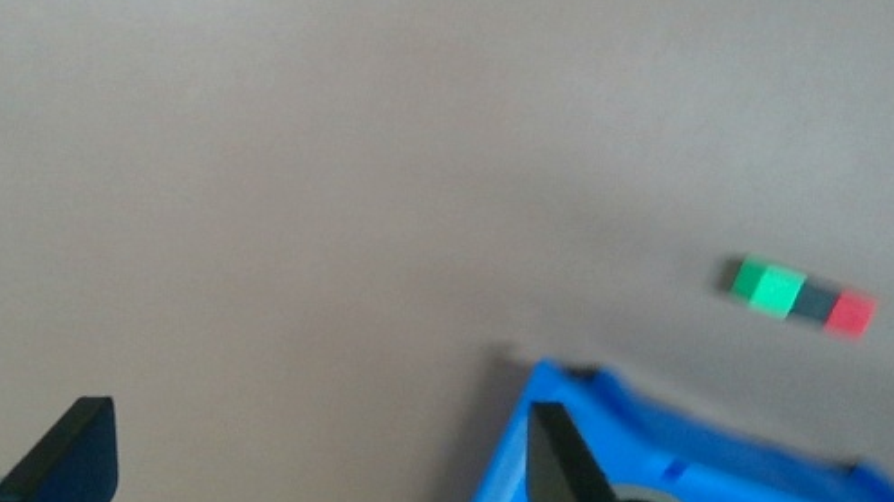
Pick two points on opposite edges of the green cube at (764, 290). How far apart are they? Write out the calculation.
Real size ≈ 3.8 cm
Edge pixels: (758, 307), (775, 266)
Apparent size = √((775 - 758)² + (307 - 266)²) = 44 px
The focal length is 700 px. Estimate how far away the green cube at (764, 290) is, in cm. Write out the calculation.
Distance from the camera = focal length · real size / apparent size = 700 · 3.8 / 44 = 60.5 cm
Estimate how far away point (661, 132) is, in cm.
59.6
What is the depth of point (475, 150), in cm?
59.9
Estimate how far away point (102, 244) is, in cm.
61.4
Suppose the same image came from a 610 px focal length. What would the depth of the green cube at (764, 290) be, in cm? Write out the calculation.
Distance from the camera = focal length · real size / apparent size = 610 · 3.8 / 44 = 52.7 cm
